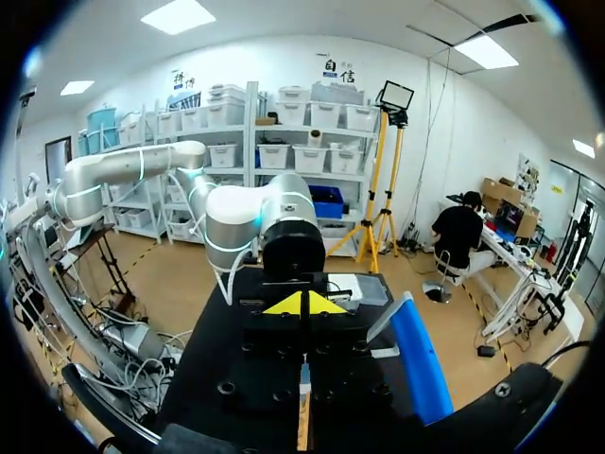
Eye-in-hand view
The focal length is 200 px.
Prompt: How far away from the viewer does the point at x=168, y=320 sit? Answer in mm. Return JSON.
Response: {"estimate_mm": 1196}

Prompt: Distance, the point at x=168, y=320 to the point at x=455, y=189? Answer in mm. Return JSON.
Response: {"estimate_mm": 3677}

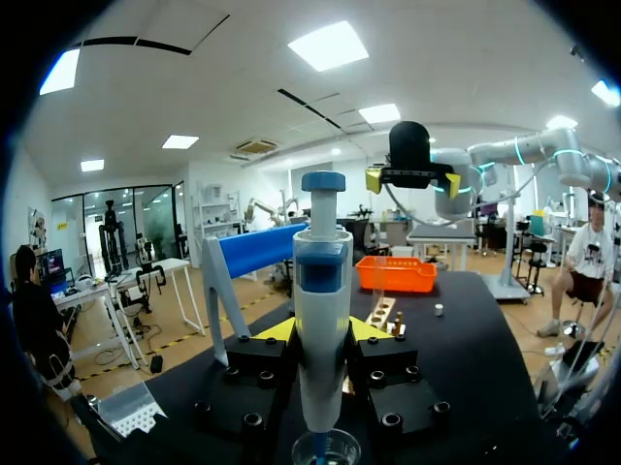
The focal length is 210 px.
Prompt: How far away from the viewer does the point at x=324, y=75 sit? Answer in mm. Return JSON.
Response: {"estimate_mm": 1772}

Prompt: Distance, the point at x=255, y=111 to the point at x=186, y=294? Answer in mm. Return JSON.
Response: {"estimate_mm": 2978}

